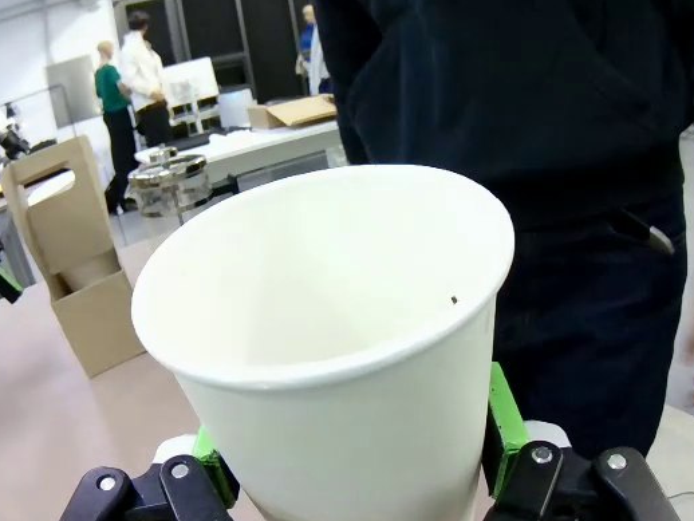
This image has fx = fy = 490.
Comparing how far the point at <118, 6> and the point at <185, 147> are from the camera, the farther is the point at <118, 6>.
Comparing how far the point at <574, 494> and the point at <172, 403> are from the camera, the farther is the point at <172, 403>.
Comparing how far the point at <130, 133> and the point at <97, 133> are from the camera, the farther is the point at <97, 133>.
By my estimate, the point at <255, 138> is 1.64 m from the camera.
Taking depth into account, the point at <255, 138> and the point at <118, 6> are 5.47 m apart.
The direct distance between the point at <130, 133> and the point at <185, 147> works out to 3.06 m.
The 3D distance between the point at <97, 133> and the point at <574, 494> comes to 6.75 m.
